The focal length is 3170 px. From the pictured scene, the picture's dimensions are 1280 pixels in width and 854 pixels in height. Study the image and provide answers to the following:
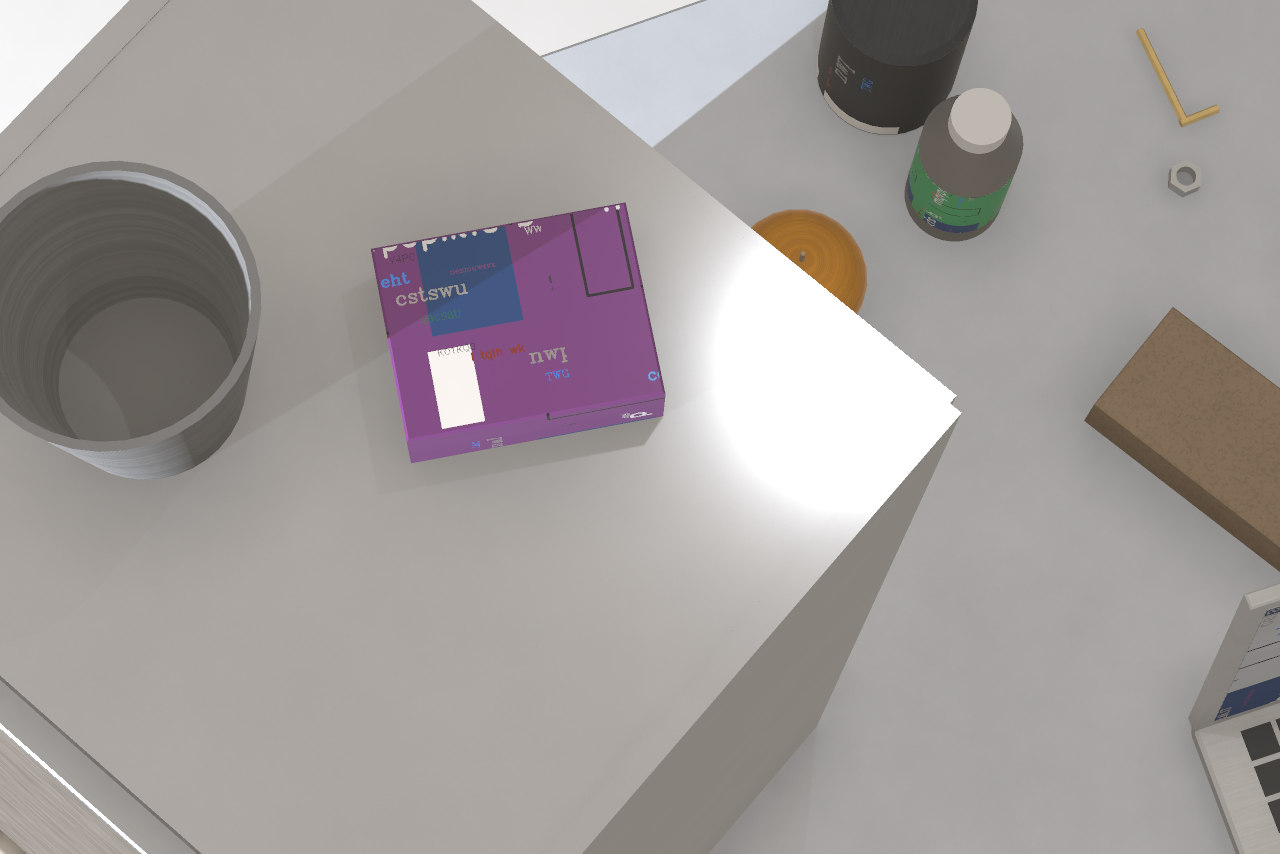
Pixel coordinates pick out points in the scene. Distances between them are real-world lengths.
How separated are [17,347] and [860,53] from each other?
71.6cm

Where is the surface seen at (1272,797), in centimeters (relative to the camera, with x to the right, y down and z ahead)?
(31.8, 18.6, 159.3)

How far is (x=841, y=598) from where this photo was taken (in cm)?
113.5

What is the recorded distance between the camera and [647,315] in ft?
3.235

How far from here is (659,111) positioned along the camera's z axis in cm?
169.1

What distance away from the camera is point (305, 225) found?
3.349 feet

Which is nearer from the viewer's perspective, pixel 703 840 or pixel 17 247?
pixel 17 247

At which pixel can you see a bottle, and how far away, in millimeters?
[963, 165], 1584 millimeters

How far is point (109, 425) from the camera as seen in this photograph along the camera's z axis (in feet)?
3.276

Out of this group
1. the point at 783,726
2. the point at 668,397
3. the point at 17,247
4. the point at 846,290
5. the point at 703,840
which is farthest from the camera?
the point at 846,290

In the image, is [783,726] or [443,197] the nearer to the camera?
[443,197]

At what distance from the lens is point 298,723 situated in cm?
98.0

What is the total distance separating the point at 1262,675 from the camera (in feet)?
5.055

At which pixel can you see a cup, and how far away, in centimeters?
[125, 317], 100.7 centimeters

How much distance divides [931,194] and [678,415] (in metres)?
0.642

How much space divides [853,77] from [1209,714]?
14.55 inches

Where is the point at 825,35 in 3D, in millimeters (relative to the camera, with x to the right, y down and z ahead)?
(96, -202, 1636)

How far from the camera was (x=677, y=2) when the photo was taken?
2.592 m

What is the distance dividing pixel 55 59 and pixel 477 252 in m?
1.652
